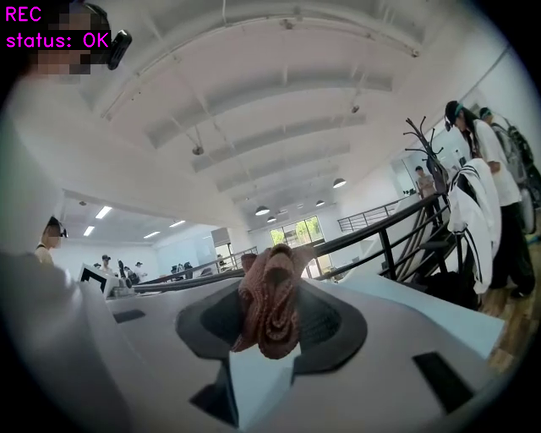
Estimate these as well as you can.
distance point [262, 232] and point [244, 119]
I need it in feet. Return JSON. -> {"estimate_ft": 18.5}
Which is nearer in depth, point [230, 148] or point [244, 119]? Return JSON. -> {"estimate": "point [244, 119]"}
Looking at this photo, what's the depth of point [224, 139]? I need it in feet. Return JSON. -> {"estimate_ft": 8.9}
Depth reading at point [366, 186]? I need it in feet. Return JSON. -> {"estimate_ft": 13.6}
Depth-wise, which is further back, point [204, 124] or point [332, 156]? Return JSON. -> {"estimate": "point [332, 156]"}
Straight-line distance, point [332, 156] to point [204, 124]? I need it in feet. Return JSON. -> {"estimate_ft": 13.8}
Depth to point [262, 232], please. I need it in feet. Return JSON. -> {"estimate_ft": 23.4}
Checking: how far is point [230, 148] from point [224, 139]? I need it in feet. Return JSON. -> {"estimate_ft": 1.1}
